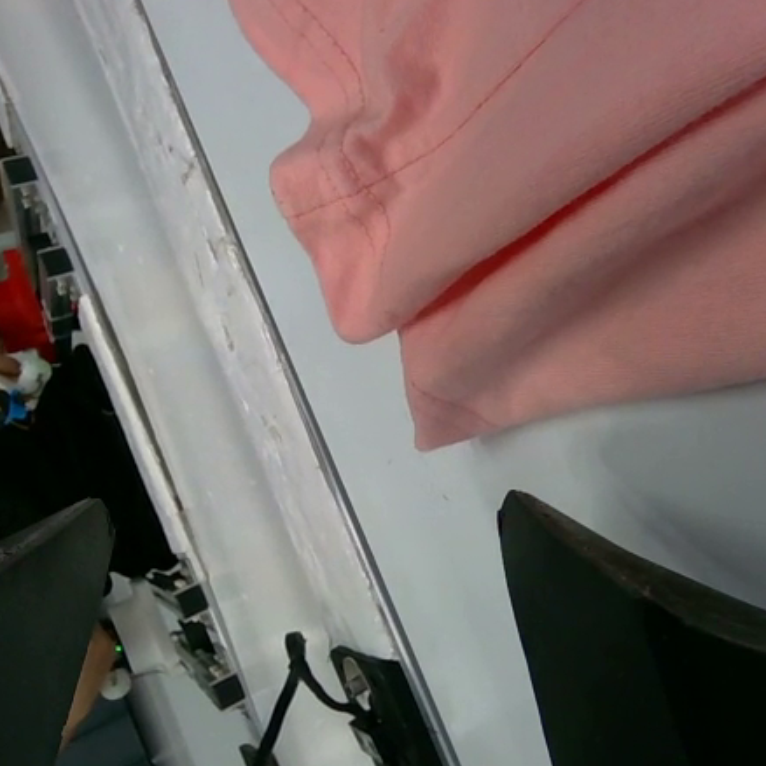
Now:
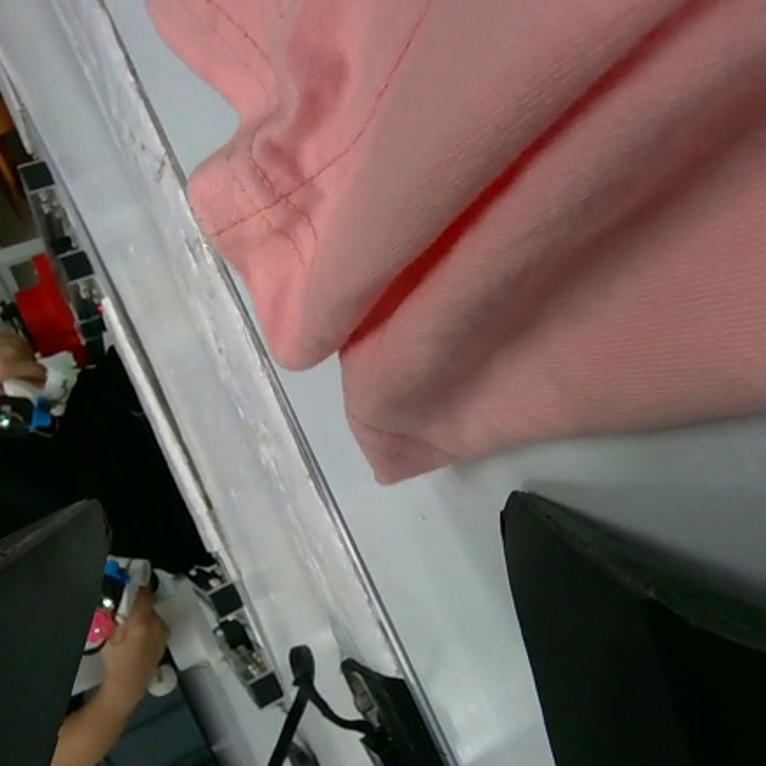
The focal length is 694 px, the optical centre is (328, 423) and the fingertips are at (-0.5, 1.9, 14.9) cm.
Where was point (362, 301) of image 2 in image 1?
[441, 279]
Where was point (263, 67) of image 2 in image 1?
[347, 73]
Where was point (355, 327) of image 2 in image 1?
[427, 304]
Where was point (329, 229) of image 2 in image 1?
[405, 219]
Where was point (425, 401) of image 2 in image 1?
[484, 371]
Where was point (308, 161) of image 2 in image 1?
[392, 158]
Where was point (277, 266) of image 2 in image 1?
[347, 250]
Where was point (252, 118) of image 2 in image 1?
[331, 117]
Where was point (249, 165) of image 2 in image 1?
[338, 157]
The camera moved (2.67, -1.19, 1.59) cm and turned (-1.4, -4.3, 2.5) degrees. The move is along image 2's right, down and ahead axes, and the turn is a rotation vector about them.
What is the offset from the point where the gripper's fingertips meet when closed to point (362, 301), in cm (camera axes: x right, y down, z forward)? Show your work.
In image 1: (441, 279)
Lens distortion: small
Without the rotation = (441, 279) rotated by (1.4, 4.3, -2.5) degrees = (489, 253)
Disparity in x = 489 − 362 = 127 px
Pixels from centre = 489 − 328 = 161 px
Depth = (focal length × move right − pixels from centre × move ahead) / disparity = (694 × 2.67 − 161 × 1.59) / 127 = (1852.98 − 255.99) / 127 = 1596.99 / 127 = 12.6 cm
Right of the camera = (x − centre x) × depth / focal length = (362 − 328) × 12.6 / 694 = 0.6 cm
Down from the camera = (y − centre y) × depth / focal length = (301 − 423) × 12.6 / 694 = -2.2 cm
From the fingertips = (right, down, depth) − fingertips = (0.6, -2.2, 12.6) − (-0.5, 1.9, 14.9) = (1.1, -4.1, -2.3) cm
Between the fingers? no
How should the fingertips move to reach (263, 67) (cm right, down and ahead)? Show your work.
In image 1: (347, 73)
Lens distortion: small
Without the rotation = (347, 73) rotated by (1.4, 4.3, -2.5) degrees = (384, 48)
Disparity in x = 384 − 263 = 121 px
Pixels from centre = 384 − 328 = 56 px
Depth = (focal length × move right − pixels from centre × move ahead) / disparity = (694 × 2.67 − 56 × 1.59) / 121 = (1852.98 − 89.04) / 121 = 1763.94 / 121 = 14.6 cm
Right of the camera = (x − centre x) × depth / focal length = (263 − 328) × 14.6 / 694 = -1.4 cm
Down from the camera = (y − centre y) × depth / focal length = (67 − 423) × 14.6 / 694 = -7.5 cm
From the fingertips = (right, down, depth) − fingertips = (-1.4, -7.5, 14.6) − (-0.5, 1.9, 14.9) = (-0.9, -9.4, -0.3) cm
Between the fingers? no
